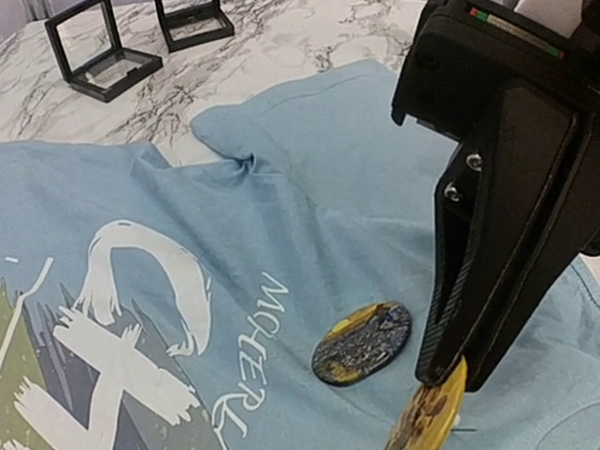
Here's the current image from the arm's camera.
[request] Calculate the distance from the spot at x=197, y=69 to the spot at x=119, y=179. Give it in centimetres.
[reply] 15 cm
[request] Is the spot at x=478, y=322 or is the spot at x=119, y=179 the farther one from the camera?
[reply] the spot at x=119, y=179
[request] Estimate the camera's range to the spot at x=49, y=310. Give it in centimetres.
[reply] 22 cm
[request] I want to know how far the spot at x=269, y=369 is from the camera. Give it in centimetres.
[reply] 19 cm
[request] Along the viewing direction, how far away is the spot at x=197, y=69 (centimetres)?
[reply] 39 cm
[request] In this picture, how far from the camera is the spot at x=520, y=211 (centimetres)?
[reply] 10 cm
